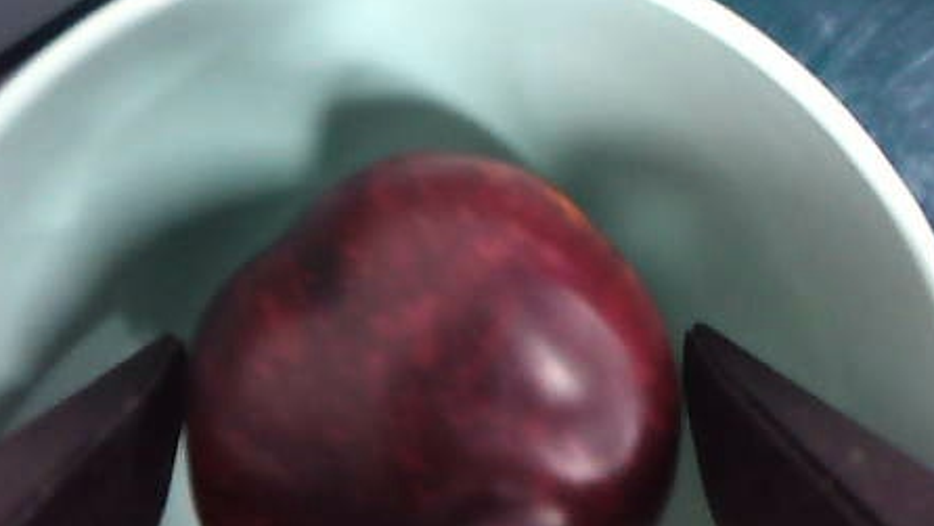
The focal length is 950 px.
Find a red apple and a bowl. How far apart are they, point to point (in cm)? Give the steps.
Red apple: pixel (434, 388), depth ~ 9.4 cm
Bowl: pixel (160, 143), depth ~ 12.6 cm
Difference across the image ~ 4.4 cm
Depth difference = 12.6 - 9.4 = 3.2 cm
Total distance = sqrt(difference across the image**2 + depth difference**2) = sqrt(4.4**2 + 3.2**2) = 5.4 cm
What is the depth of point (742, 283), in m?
0.137
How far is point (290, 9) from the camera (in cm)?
11.9
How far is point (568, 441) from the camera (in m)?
0.093
